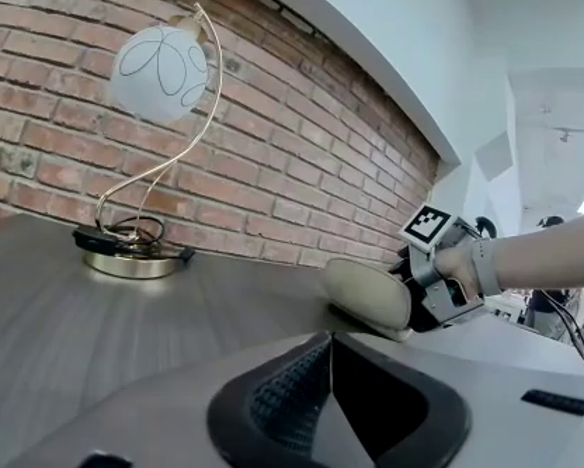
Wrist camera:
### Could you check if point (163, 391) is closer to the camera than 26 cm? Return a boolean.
true

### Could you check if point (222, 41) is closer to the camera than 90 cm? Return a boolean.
true

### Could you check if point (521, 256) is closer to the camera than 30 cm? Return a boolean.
true

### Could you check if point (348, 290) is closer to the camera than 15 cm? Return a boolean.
false

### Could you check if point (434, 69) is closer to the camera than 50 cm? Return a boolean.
false

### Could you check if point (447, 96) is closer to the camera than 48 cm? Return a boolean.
false

